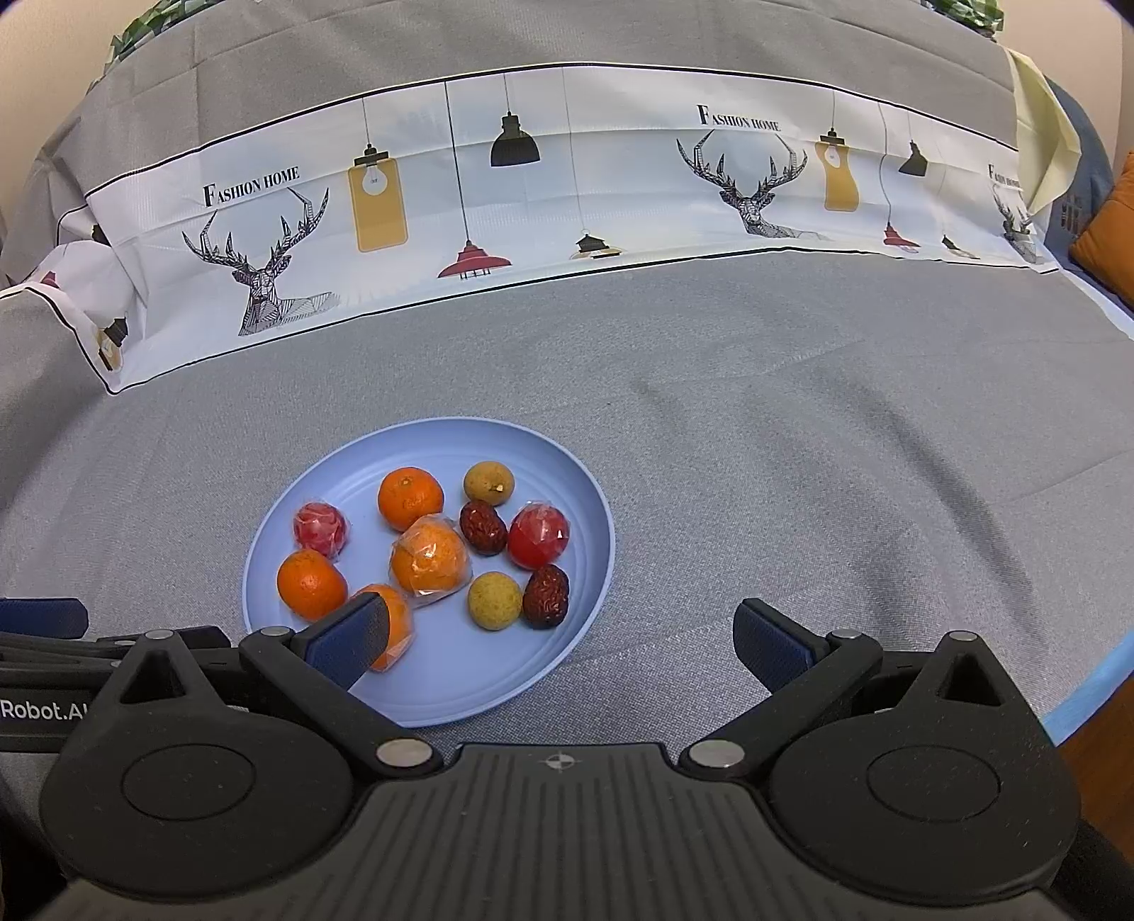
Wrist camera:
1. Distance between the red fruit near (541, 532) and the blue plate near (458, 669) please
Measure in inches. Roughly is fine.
3 inches
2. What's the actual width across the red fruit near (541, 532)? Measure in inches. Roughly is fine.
1 inch
